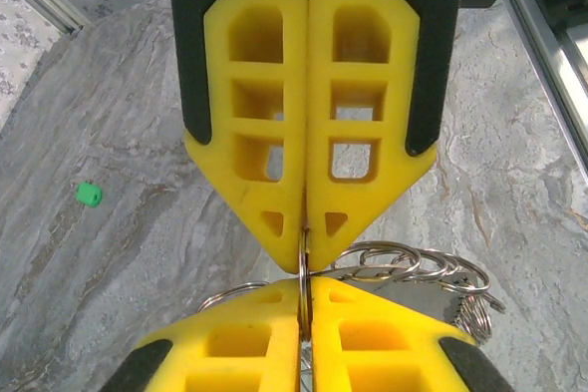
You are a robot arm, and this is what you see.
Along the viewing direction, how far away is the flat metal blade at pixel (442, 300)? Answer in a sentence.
Looking through the camera, the flat metal blade at pixel (442, 300) is about 23.3cm away.
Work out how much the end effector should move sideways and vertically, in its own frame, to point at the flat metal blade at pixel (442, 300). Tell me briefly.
Move 8.4cm to the right and 10.8cm down.
